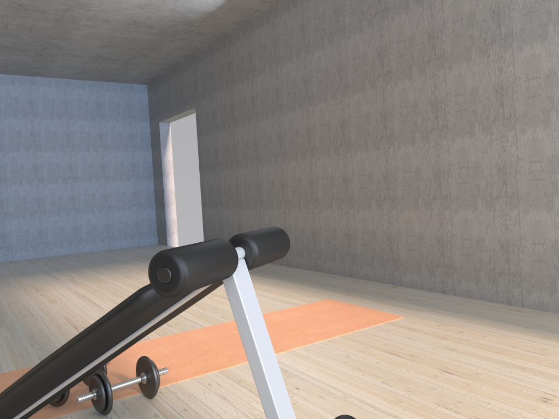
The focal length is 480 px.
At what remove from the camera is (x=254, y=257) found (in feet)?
3.36

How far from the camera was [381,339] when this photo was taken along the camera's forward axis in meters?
2.61

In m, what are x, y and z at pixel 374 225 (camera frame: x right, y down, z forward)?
(0.81, 0.14, 4.09)

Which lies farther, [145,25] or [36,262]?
[36,262]

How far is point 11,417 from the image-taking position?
4.15 ft

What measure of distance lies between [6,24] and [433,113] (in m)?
4.56

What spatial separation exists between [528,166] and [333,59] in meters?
2.06

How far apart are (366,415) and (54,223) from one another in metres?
6.96

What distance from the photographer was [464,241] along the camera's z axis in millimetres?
3379

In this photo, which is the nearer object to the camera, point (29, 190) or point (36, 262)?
point (36, 262)

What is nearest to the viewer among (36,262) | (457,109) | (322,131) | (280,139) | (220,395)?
(220,395)

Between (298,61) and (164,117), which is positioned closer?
(298,61)

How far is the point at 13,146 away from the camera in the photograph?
23.7ft

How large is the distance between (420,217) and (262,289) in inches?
55.9

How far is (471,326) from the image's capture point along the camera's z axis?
2741 mm

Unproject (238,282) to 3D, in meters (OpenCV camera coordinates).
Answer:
(-0.08, 0.15, 0.98)

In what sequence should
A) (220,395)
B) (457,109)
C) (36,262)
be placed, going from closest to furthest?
(220,395) → (457,109) → (36,262)

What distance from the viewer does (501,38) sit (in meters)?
3.06

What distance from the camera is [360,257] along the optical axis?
4.26 metres

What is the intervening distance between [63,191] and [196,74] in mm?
2904

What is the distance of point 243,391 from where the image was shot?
2.03 metres

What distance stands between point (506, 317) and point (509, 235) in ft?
1.78

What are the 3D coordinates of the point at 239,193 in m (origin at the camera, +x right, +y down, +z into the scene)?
(-0.49, -0.20, 5.97)
